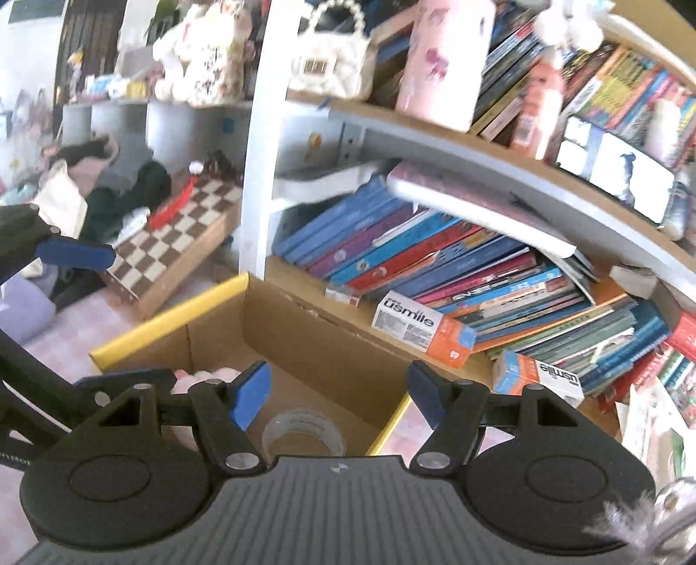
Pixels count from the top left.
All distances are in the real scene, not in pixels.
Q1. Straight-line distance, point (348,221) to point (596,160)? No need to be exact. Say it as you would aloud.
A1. Thirty-six centimetres.

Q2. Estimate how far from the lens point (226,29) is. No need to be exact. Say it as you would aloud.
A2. Thirty-five centimetres.

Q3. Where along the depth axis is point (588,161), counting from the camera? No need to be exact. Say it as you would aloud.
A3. Twenty-five centimetres.

